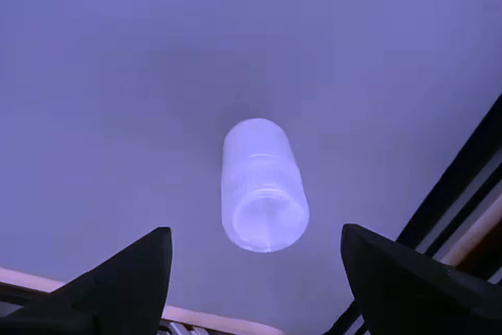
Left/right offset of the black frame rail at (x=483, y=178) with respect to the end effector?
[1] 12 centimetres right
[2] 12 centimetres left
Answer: [1]
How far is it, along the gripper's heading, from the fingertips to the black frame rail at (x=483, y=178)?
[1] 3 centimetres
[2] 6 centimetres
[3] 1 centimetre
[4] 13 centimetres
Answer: [2]
